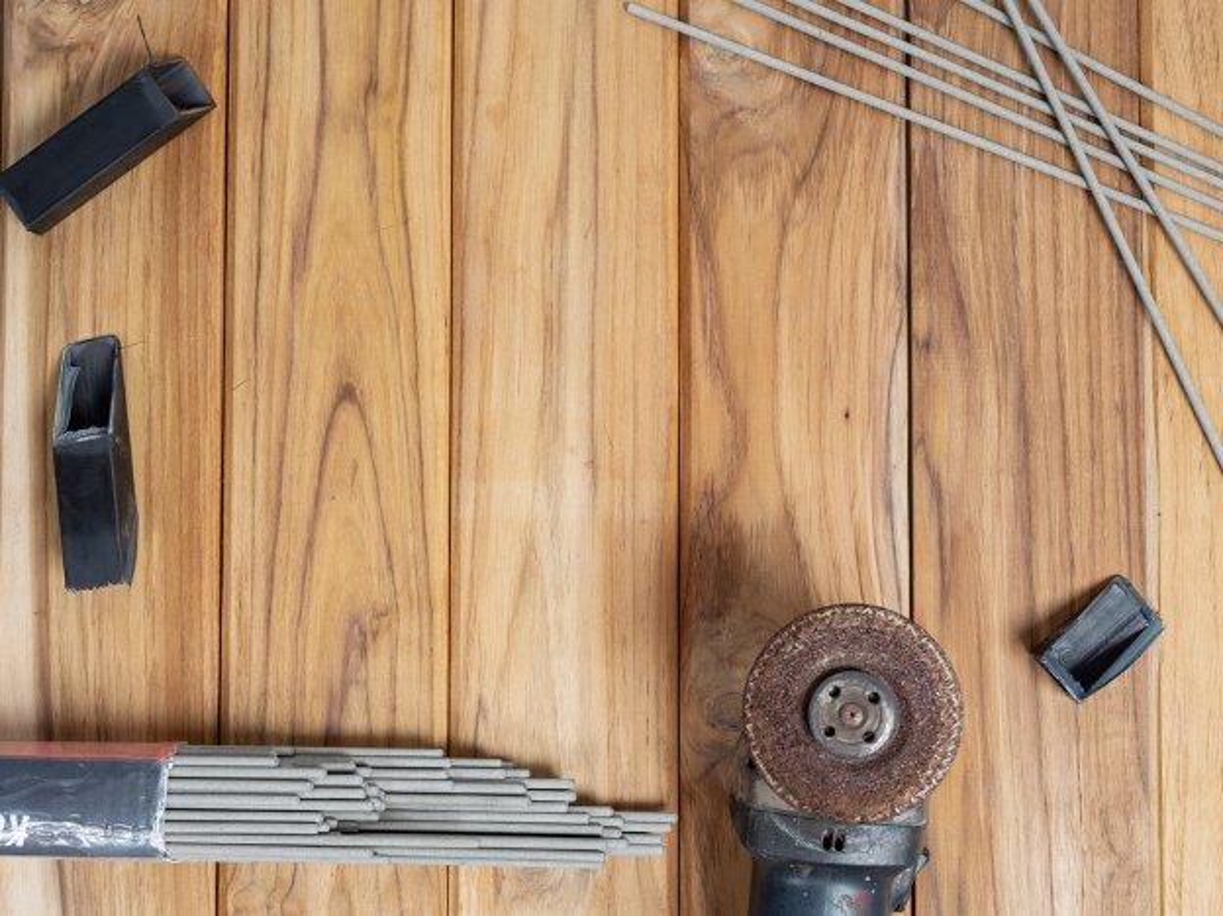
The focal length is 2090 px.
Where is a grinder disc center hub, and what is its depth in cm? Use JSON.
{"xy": [853, 714], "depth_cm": 94.7}
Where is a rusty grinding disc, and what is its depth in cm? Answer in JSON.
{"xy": [853, 712], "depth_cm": 94.7}
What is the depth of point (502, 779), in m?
1.044
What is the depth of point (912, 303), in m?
1.080
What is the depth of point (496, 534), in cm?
107.6
